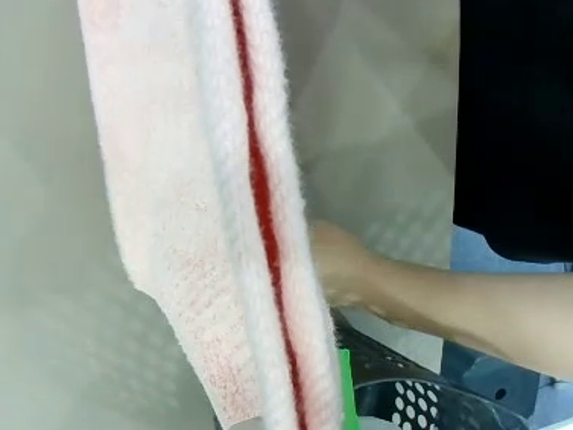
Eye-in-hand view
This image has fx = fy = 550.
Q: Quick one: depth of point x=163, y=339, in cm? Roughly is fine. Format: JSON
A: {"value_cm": 53}
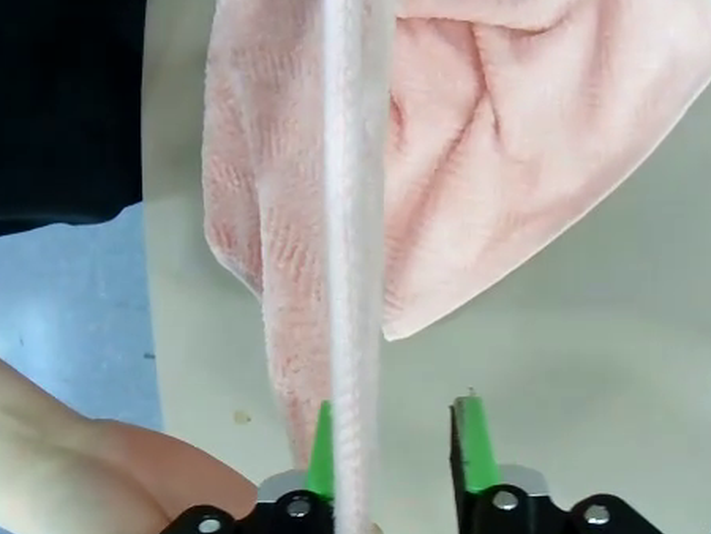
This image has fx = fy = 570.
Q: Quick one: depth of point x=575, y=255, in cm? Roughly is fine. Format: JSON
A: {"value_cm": 45}
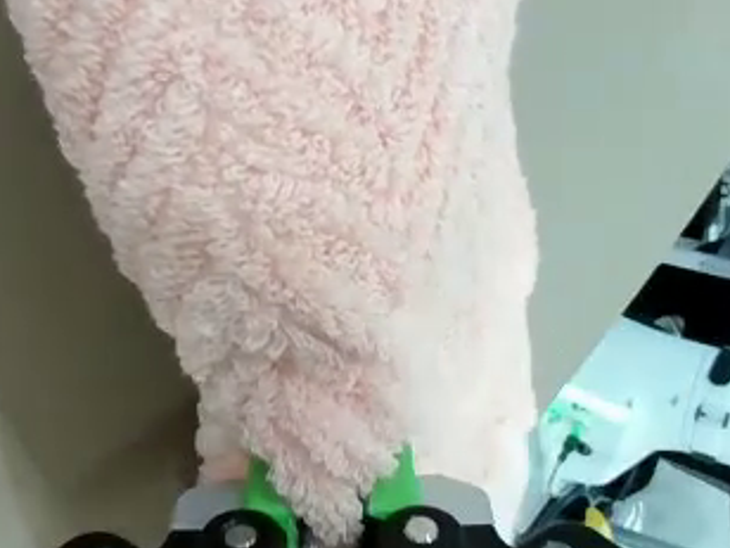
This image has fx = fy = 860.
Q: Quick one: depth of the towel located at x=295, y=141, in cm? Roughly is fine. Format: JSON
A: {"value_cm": 12}
